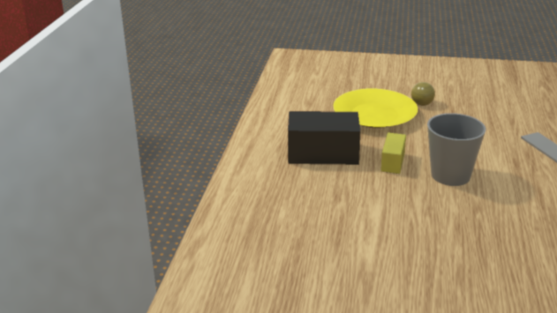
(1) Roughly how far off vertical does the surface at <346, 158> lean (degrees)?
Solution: 0 deg
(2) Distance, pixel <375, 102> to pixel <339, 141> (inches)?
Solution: 8.7 inches
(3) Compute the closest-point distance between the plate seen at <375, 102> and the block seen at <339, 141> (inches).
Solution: 1.3 inches
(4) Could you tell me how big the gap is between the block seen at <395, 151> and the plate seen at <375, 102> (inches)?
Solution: 2.0 inches
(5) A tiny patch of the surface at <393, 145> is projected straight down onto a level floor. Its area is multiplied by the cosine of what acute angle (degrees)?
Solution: 0 deg
